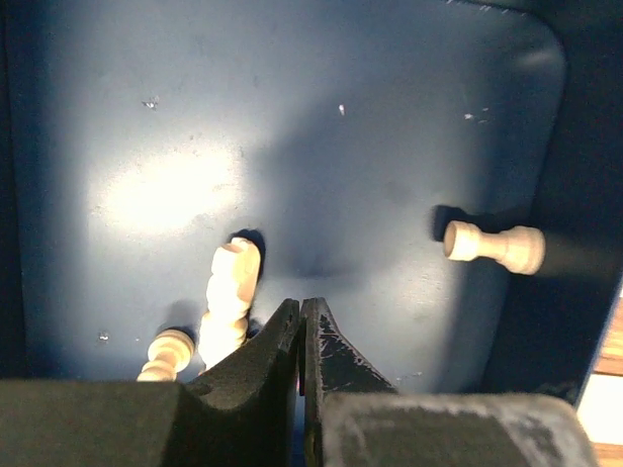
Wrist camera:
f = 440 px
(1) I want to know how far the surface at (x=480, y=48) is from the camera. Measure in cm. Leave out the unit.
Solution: 14.0
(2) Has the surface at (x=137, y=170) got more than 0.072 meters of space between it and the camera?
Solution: yes
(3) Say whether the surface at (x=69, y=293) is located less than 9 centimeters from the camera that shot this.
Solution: no
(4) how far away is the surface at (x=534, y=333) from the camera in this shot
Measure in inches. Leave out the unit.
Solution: 5.6
